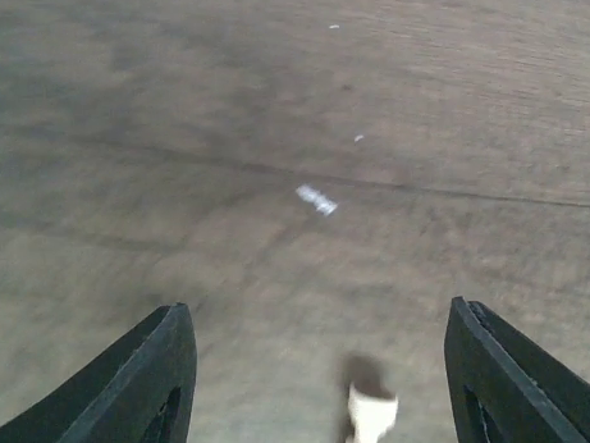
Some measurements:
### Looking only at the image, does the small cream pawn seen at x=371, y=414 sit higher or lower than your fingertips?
Lower.

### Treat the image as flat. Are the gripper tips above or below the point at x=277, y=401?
Above.

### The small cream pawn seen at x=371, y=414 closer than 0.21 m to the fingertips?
Yes.

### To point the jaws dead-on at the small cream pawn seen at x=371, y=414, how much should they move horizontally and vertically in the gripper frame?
Right: 0.018 m and down: 0.082 m.

